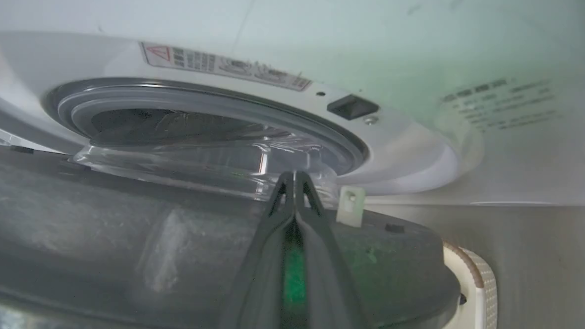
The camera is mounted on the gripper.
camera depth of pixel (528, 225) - 40.8 centimeters
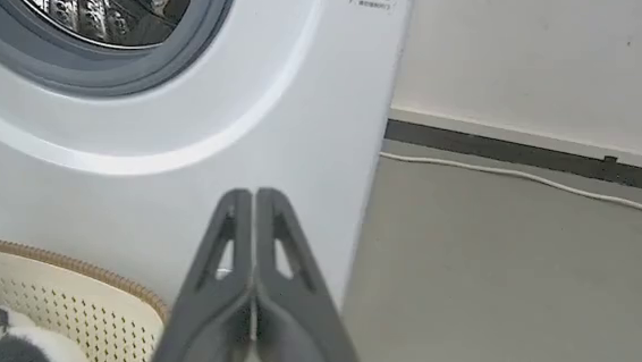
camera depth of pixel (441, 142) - 106.8 centimeters
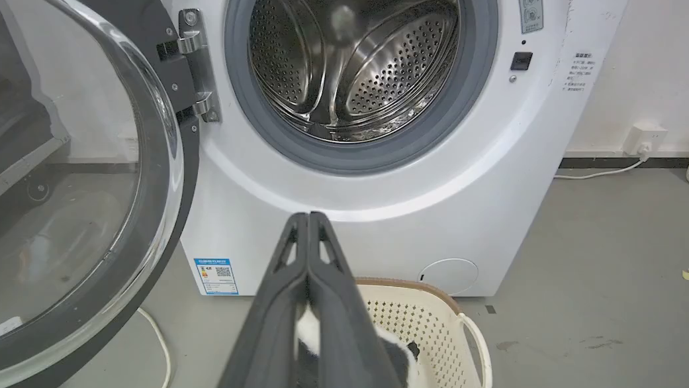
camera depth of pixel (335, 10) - 70.5 centimeters
